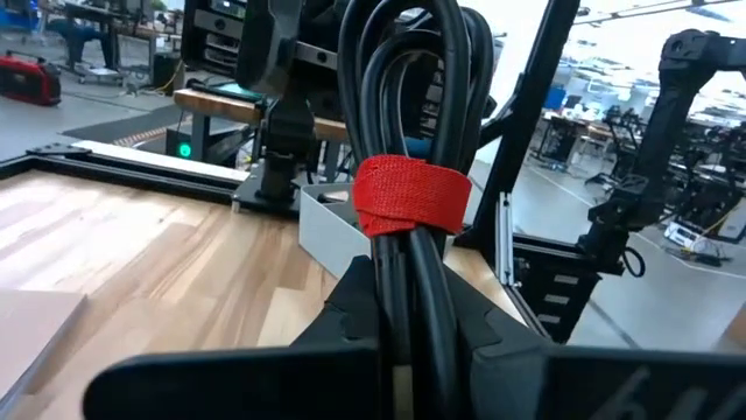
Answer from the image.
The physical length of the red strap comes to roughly 2.7 centimeters.
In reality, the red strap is 1.6 centimeters wide.
